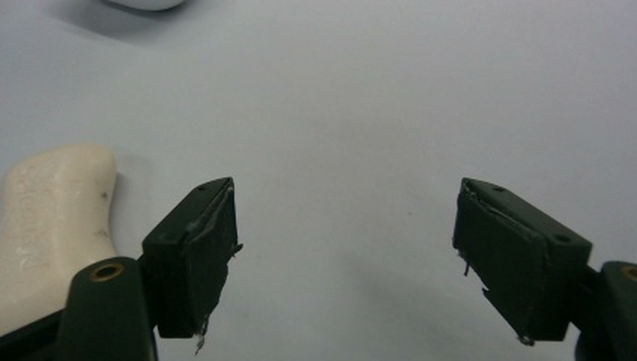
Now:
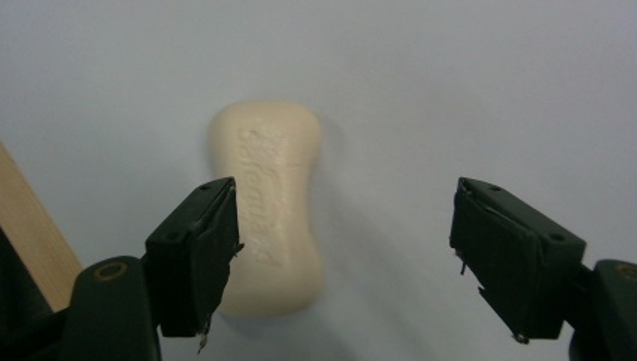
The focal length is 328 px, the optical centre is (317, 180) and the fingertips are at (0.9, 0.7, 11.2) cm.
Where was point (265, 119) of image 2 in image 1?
[45, 156]
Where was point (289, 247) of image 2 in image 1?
[60, 246]
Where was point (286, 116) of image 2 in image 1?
[68, 149]
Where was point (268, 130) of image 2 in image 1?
[45, 161]
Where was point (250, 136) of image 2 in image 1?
[28, 171]
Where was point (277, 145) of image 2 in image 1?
[52, 169]
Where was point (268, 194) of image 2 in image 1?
[41, 209]
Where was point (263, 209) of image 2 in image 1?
[35, 223]
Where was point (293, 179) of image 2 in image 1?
[70, 192]
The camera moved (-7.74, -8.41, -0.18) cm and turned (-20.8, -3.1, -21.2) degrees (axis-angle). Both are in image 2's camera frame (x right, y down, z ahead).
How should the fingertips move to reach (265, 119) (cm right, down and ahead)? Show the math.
Match in image 1: (45, 156)
Lens distortion: small
Without the rotation = (45, 156) rotated by (20.8, 3.1, 21.2) degrees = (86, -77)
Parallax in y = -77 - 119 = -196 px
Pixels from centre = -77 - 180 = -257 px
Depth = (focal length * move down - pixels from centre * move ahead) / parallax = (328 * (-8.41) - (-257) * (-0.18)) / (-196) = (-2758.48 - 46.26) / (-196) = -2804.74 / (-196) = 14.3 cm
Right of the camera = (x - centre x) * depth / focal length = (265 - 317) * 14.3 / 328 = -2.3 cm
Down from the camera = (y - centre y) * depth / focal length = (119 - 180) * 14.3 / 328 = -2.7 cm
From the fingertips = (right, down, depth) - fingertips = (-2.3, -2.7, 14.3) - (0.9, 0.7, 11.2) = (-3.2, -3.4, 3.1) cm
Between the fingers? no
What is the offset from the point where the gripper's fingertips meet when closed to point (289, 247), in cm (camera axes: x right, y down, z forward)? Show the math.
Match in image 1: (60, 246)
Lens distortion: small
Without the rotation = (60, 246) rotated by (20.8, 3.1, 21.2) degrees = (92, 33)
Parallax in y = 33 - 247 = -214 px
Pixels from centre = 33 - 180 = -147 px
Depth = (focal length * move down - pixels from centre * move ahead) / parallax = (328 * (-8.41) - (-147) * (-0.18)) / (-214) = (-2758.48 - 26.46) / (-214) = -2784.94 / (-214) = 13.0 cm
Right of the camera = (x - centre x) * depth / focal length = (289 - 317) * 13.0 / 328 = -1.1 cm
Down from the camera = (y - centre y) * depth / focal length = (247 - 180) * 13.0 / 328 = 2.7 cm
From the fingertips = (right, down, depth) - fingertips = (-1.1, 2.7, 13.0) - (0.9, 0.7, 11.2) = (-2.0, 2.0, 1.8) cm
Between the fingers? no
